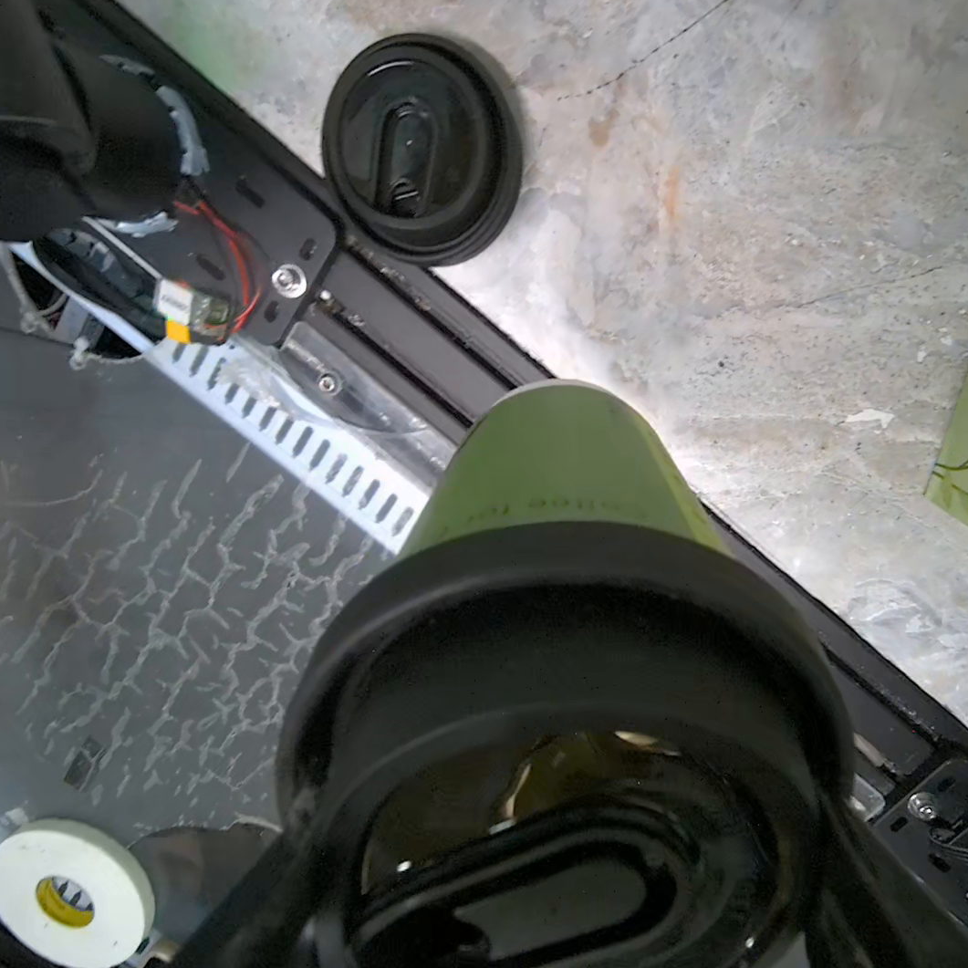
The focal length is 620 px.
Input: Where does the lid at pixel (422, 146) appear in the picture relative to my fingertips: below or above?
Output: Above
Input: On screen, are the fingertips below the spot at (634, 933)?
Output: No
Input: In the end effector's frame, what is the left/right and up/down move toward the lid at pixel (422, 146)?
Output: Left by 64 mm and up by 87 mm
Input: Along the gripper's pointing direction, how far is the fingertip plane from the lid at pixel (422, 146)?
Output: 234 mm
